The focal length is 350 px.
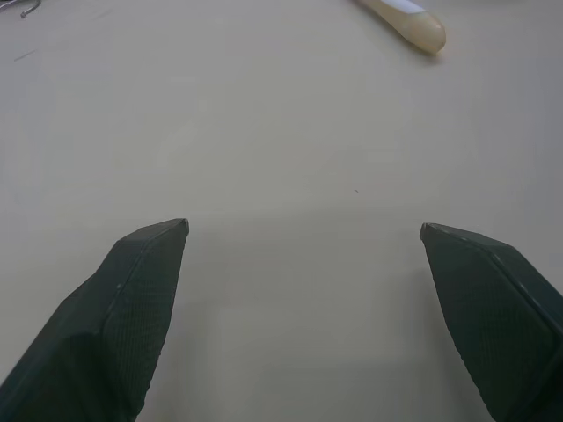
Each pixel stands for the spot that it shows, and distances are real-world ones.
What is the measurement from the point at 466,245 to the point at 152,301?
71 millimetres

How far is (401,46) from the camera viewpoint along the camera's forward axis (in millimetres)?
181

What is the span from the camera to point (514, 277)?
0.211ft

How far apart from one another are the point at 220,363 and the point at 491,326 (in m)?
0.066

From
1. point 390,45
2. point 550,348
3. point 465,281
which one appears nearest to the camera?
point 550,348

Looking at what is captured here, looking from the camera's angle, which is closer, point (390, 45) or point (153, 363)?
point (153, 363)

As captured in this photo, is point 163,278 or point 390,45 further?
point 390,45

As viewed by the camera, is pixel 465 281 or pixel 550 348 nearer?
pixel 550 348

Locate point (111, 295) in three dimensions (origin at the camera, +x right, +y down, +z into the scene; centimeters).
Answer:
(-3.0, 1.5, 6.0)

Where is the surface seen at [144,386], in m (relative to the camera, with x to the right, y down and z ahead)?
(-0.028, 0.035, 0.070)

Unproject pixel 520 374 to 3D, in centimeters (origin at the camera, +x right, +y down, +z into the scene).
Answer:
(4.2, 2.9, 6.0)

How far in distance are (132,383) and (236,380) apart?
34 millimetres

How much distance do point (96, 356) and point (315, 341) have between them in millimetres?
58

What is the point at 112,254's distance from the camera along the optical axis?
6.9 centimetres

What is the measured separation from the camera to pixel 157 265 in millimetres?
77

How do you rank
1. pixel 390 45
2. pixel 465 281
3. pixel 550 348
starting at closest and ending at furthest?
pixel 550 348 → pixel 465 281 → pixel 390 45

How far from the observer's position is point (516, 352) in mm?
61

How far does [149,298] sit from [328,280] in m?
0.057

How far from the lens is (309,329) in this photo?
10.0cm

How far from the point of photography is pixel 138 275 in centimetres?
6.7

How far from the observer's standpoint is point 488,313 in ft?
0.225

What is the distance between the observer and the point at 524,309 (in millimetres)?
61
